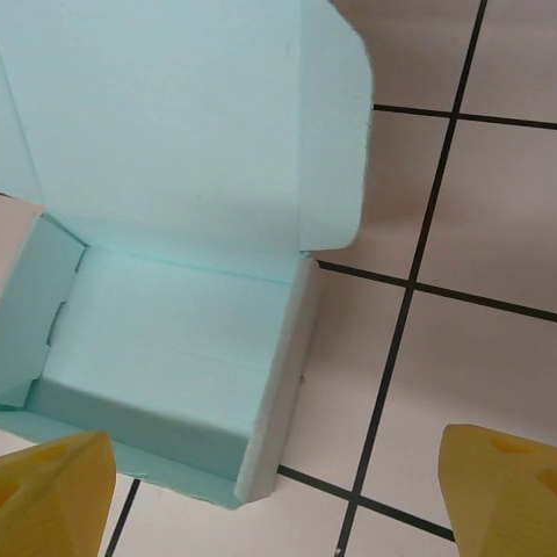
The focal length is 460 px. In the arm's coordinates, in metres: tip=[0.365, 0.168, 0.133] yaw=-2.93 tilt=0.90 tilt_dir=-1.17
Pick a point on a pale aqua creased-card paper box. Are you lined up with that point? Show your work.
Pale aqua creased-card paper box: pixel (186, 136)
Where the gripper would land, going straight down: (336, 468)
Error right in the image ~ -0.042 m
Error up in the image ~ 0.120 m
Image right, in the arm's axes = (cos(yaw), sin(yaw)) = (cos(-2.93), sin(-2.93)) = (-0.978, -0.210)
Image up, in the arm's axes = (-sin(yaw), cos(yaw)) = (0.210, -0.978)
Move = error right * image right + error up * image up = -0.042 * (-0.978, -0.210) + 0.120 * (0.210, -0.978) = (0.066, -0.109) m
Target = tip + move = (0.365, 0.168) + (0.066, -0.109) = (0.431, 0.059) m
Length of the move = sqrt(0.066**2 + (-0.109)**2) = 0.127 m
Lined up (within 0.02 m)? 0.127 >= 0.02, so no
